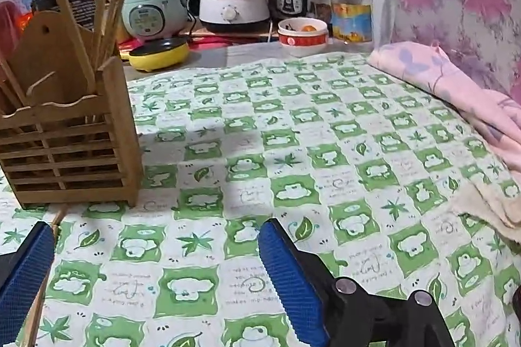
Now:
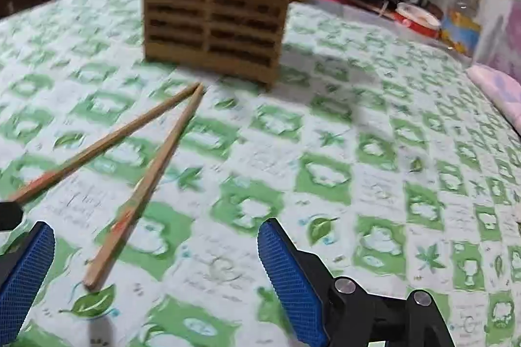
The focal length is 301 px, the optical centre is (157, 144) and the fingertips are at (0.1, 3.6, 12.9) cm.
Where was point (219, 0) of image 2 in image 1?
[55, 141]
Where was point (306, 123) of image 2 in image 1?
[169, 232]
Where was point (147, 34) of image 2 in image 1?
[13, 185]
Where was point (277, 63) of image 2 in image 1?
[131, 176]
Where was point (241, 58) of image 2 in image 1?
[97, 186]
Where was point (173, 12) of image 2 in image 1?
[25, 162]
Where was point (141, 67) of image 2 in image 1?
[19, 217]
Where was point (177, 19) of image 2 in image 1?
[30, 167]
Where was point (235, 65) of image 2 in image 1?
[95, 193]
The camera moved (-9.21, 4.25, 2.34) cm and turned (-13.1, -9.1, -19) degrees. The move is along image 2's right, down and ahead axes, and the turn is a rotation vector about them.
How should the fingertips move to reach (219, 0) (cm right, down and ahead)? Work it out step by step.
In image 1: (55, 141)
Lens distortion: too large to triangulate
Estimated depth ≈ 24.4 cm
Right of the camera ≈ 5.5 cm
Down from the camera ≈ -13.0 cm
Offset = (right, down, depth) − fingertips = (5.5, -13.0, 24.4) − (0.1, 3.6, 12.9) = (5.4, -16.6, 11.5) cm
Is that point where the fingertips would close? no
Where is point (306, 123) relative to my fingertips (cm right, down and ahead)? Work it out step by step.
In image 1: (169, 232)
Lens distortion: too large to triangulate
Estimated depth ≈ 23.3 cm
Right of the camera ≈ 12.7 cm
Down from the camera ≈ -1.8 cm
Offset = (right, down, depth) − fingertips = (12.7, -1.8, 23.3) − (0.1, 3.6, 12.9) = (12.6, -5.4, 10.4) cm
Is that point where the fingertips would close? no
